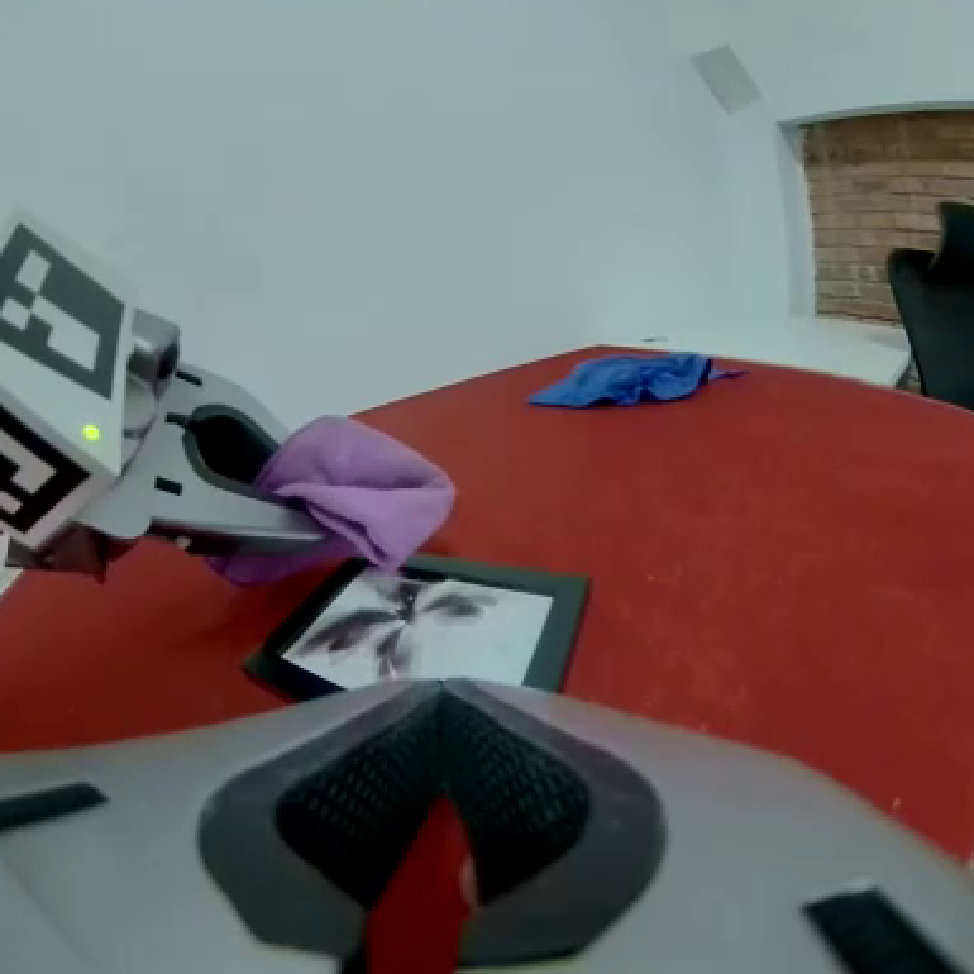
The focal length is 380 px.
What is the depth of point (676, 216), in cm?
80.8
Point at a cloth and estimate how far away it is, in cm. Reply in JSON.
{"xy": [363, 484], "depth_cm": 20.3}
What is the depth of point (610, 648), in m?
0.161
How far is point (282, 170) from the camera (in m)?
0.512
